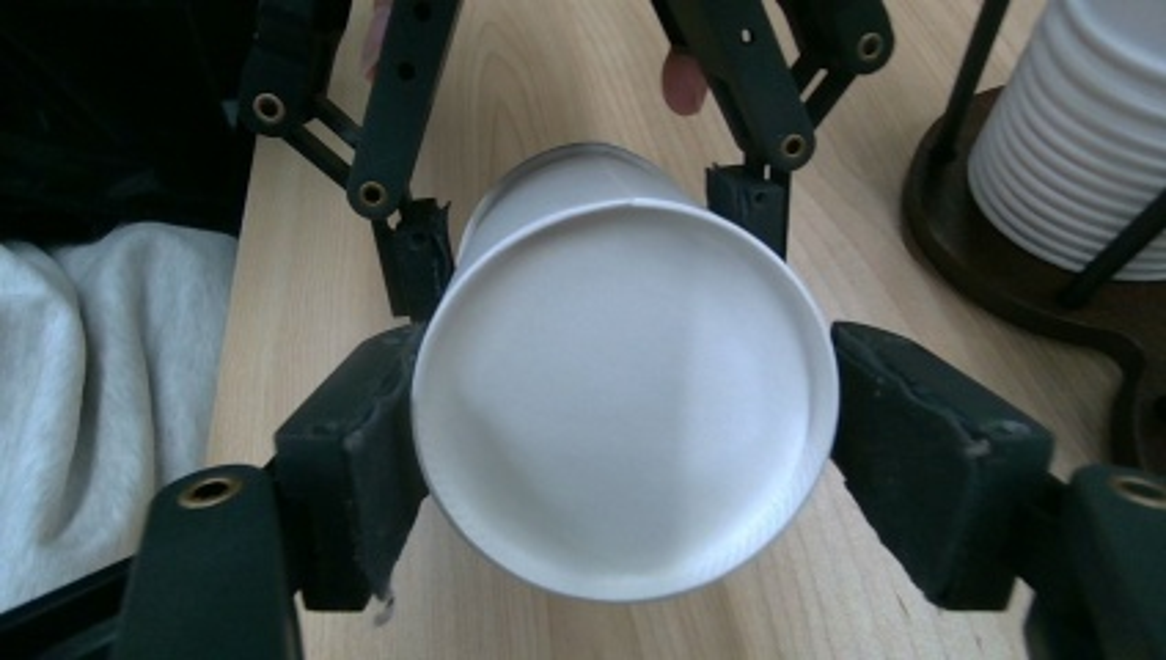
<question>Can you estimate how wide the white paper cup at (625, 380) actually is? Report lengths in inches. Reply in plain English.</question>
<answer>The true width of the white paper cup at (625, 380) is 2.1in.</answer>
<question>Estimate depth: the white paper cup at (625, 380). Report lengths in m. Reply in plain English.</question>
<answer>From the lens, the white paper cup at (625, 380) is about 0.077m away.</answer>
